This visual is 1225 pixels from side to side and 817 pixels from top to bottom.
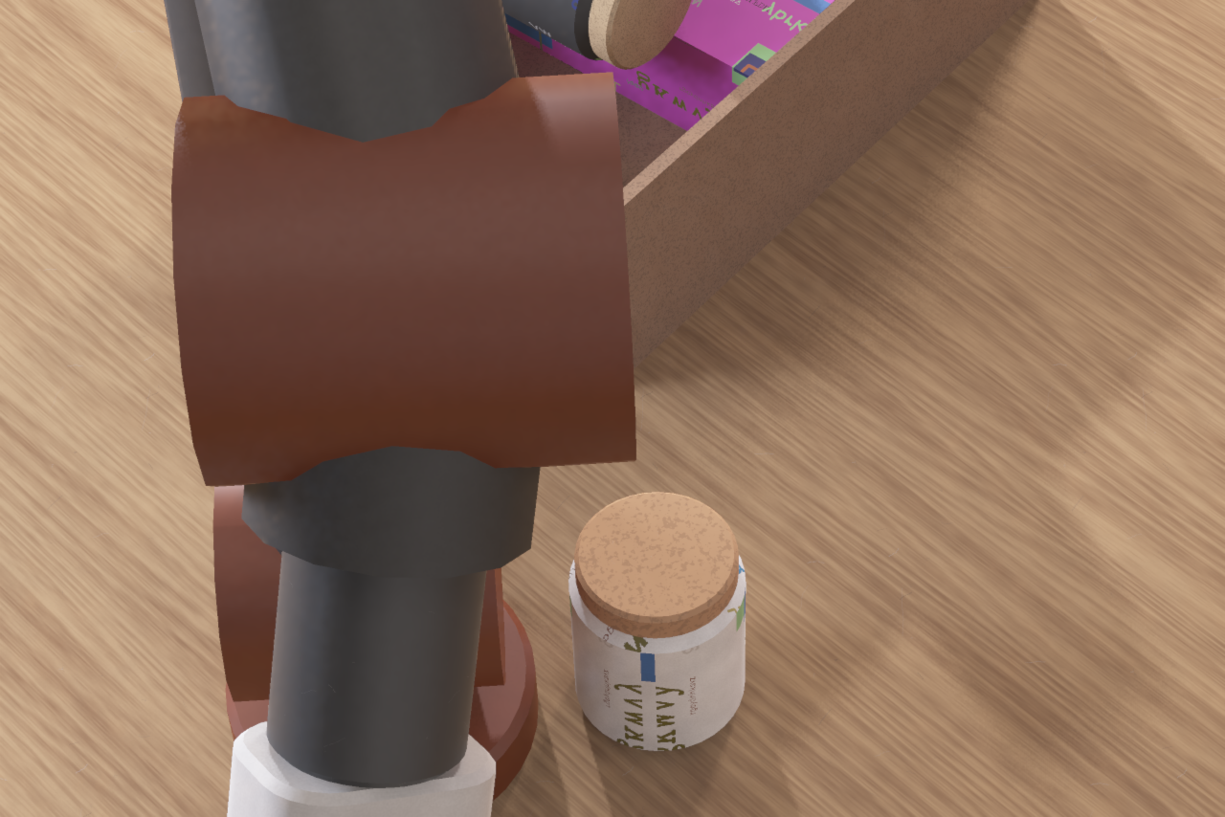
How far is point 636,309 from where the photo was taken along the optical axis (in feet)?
4.79

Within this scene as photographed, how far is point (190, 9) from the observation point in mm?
1009

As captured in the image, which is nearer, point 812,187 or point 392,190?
point 392,190

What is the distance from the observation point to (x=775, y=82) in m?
1.46

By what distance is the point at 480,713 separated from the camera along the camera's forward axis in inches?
51.87

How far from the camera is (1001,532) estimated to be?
1418mm

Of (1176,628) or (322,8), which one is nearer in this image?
(322,8)

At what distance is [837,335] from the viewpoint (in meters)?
1.50

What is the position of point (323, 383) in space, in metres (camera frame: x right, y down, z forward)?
(-0.074, -0.006, 0.760)

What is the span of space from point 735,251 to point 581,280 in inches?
30.26

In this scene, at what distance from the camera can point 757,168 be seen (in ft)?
4.89

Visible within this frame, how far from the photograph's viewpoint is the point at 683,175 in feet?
4.70

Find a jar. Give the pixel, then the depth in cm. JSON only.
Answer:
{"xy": [657, 621], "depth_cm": 126.7}

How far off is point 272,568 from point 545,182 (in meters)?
0.49

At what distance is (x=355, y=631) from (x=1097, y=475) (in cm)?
70.1

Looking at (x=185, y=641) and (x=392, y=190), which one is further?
(x=185, y=641)

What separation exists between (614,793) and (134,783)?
0.22 meters

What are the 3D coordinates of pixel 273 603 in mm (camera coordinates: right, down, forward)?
(-139, 80, 1222)
